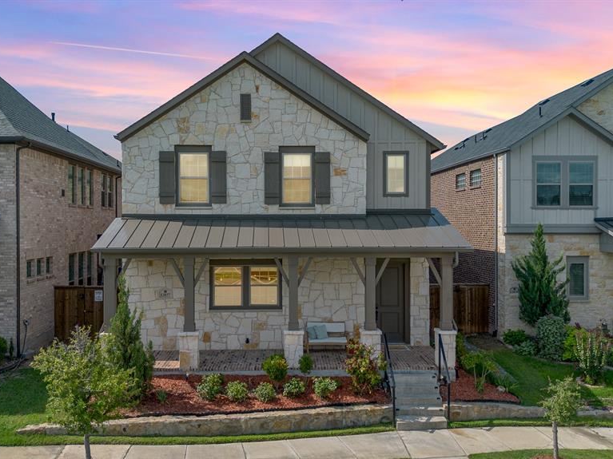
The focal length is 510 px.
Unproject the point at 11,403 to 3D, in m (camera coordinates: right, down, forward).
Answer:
(-6.76, 3.99, 11.32)

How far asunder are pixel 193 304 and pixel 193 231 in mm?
2094

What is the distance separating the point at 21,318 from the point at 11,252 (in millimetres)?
2018

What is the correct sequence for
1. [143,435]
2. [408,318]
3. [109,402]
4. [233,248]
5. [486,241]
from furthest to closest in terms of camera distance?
[486,241], [408,318], [233,248], [143,435], [109,402]

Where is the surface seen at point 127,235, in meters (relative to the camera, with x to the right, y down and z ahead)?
(-4.80, 0.17, 13.39)

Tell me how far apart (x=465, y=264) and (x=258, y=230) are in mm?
10971

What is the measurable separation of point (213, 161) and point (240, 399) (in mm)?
6693

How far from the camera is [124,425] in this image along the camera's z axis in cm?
1034

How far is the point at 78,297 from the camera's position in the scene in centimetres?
1670

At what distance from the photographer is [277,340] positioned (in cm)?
1465

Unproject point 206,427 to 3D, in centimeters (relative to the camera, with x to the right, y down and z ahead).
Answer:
(-210, 416, 1057)

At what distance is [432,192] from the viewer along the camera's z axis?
26.1 metres

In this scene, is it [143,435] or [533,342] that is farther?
[533,342]

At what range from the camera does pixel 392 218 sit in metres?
15.4

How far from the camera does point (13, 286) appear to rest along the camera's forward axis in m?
14.6

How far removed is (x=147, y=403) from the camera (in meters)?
11.1

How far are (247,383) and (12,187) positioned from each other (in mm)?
9169

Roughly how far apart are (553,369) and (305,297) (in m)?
7.31

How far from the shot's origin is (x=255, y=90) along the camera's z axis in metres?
14.5

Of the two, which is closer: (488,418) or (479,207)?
(488,418)

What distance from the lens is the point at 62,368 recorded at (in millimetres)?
8354

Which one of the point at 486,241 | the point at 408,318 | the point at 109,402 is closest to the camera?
the point at 109,402

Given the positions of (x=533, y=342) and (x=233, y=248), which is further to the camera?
(x=533, y=342)
